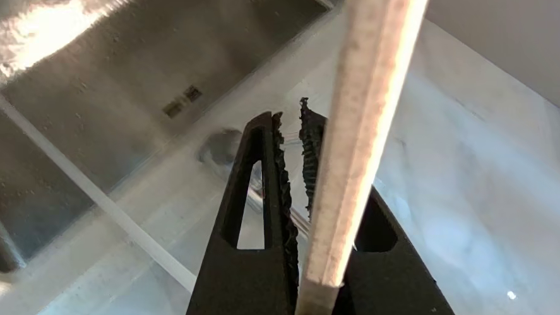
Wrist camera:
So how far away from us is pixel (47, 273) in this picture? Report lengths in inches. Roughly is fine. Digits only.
16
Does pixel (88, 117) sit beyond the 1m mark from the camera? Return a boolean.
False
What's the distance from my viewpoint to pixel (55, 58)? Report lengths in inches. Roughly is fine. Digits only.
19
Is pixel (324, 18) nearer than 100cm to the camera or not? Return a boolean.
True
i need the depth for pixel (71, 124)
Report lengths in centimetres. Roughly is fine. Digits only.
46
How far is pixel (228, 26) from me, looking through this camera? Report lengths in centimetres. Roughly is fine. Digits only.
53
